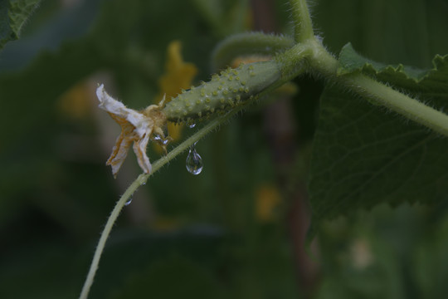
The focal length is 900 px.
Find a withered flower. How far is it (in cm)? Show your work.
Location: (133, 129)
Opposite edges: (103, 85), (150, 172)
Size in pixels = √((150 - 103)² + (172 - 85)²) = 99 px
Real size ≈ 2.4 cm
Distance from the camera = focal length · real size / size in pixels = 900 · 2.4 / 99 = 21.8 cm
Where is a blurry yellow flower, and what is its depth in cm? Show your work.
Location: (175, 80)
Opposite edges: (171, 137), (178, 41)
Size in pixels = √((178 - 171)² + (137 - 41)²) = 96 px
Real size ≈ 3.2 cm
Distance from the camera = focal length · real size / size in pixels = 900 · 3.2 / 96 = 30.0 cm
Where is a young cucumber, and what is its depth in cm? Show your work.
Location: (222, 91)
Opposite edges: (166, 115), (279, 67)
Size in pixels = √((279 - 166)² + (115 - 67)²) = 123 px
Real size ≈ 3.0 cm
Distance from the camera = focal length · real size / size in pixels = 900 · 3.0 / 123 = 22.0 cm
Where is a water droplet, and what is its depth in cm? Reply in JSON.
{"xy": [194, 161], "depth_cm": 23.4}
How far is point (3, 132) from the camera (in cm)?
39.3
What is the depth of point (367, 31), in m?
0.355
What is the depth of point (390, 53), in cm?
34.9
